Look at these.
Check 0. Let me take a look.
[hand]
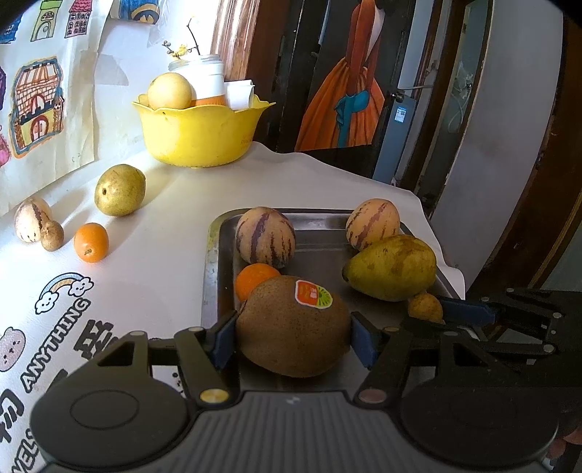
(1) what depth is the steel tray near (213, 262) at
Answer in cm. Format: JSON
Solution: {"result_cm": 20.0}
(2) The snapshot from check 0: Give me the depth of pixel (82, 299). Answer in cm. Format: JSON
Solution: {"result_cm": 15.3}
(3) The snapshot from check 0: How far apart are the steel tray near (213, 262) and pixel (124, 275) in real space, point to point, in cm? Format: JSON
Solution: {"result_cm": 7.4}
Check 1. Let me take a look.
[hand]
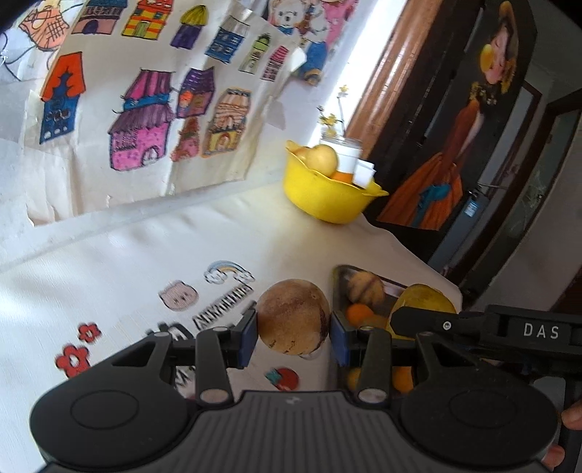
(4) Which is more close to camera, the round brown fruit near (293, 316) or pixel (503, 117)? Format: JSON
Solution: {"result": "round brown fruit near (293, 316)"}
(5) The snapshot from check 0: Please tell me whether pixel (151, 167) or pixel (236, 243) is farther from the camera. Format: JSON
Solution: {"result": "pixel (151, 167)"}
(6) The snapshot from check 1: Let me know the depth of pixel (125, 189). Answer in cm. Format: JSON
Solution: {"result_cm": 24.9}
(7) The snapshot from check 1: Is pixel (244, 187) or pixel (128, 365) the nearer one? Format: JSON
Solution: {"result": "pixel (128, 365)"}
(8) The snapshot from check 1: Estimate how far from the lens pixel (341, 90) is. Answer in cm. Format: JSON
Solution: {"result_cm": 51.6}
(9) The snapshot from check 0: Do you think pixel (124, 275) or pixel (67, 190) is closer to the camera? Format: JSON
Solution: {"result": "pixel (124, 275)"}
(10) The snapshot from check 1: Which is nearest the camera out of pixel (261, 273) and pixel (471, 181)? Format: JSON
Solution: {"result": "pixel (261, 273)"}
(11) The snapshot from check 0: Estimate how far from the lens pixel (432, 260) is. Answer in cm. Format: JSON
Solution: {"result_cm": 18.5}
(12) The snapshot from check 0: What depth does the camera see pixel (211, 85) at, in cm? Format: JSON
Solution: {"result_cm": 29.8}
